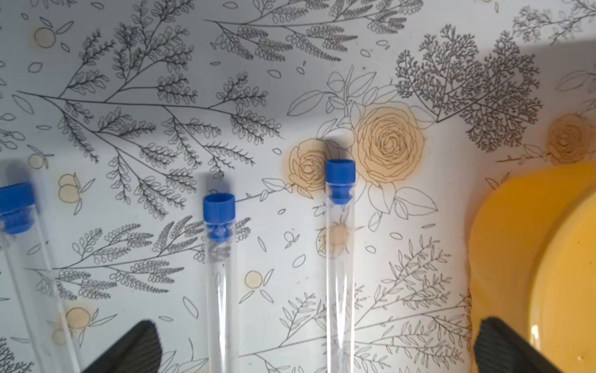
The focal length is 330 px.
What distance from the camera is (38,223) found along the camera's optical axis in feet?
0.555

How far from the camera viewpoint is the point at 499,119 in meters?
0.174

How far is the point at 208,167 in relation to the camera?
17.1cm

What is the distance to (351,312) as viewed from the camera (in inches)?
7.46

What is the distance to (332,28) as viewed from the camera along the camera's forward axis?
159 mm

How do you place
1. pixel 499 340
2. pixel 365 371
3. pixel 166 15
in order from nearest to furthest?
1. pixel 499 340
2. pixel 166 15
3. pixel 365 371

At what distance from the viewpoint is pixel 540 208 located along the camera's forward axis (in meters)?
0.134

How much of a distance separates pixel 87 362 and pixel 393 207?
0.579 feet

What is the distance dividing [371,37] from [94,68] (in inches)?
5.36

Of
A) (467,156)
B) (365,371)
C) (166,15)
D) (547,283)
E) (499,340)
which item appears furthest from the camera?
(365,371)

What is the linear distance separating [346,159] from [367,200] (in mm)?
26

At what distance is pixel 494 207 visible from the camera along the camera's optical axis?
0.538 feet

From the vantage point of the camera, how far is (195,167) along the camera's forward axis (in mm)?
170

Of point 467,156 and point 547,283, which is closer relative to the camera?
point 547,283

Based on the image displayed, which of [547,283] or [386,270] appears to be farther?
[386,270]

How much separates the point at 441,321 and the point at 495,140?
101 mm

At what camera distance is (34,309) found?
0.179m

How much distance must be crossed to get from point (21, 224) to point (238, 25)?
0.132 metres

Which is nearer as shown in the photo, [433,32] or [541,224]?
[541,224]

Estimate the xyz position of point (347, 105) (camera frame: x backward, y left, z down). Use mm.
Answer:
(-168, -26, -40)

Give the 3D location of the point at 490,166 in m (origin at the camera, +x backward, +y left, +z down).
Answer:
(-0.179, -0.108, -0.011)

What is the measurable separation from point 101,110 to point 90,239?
0.061m

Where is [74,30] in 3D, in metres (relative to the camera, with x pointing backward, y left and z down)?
(-0.154, 0.105, -0.069)
